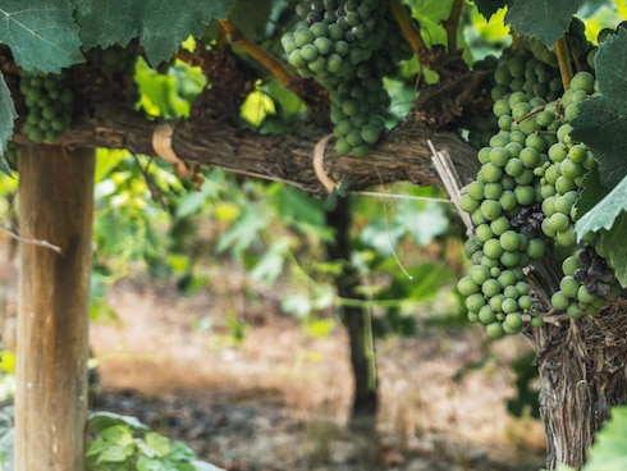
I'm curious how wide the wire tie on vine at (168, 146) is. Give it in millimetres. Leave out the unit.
14
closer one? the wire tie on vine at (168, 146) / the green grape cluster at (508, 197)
green grape cluster
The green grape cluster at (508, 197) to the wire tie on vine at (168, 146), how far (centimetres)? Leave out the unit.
35.6
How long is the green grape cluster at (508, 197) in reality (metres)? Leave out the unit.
0.184
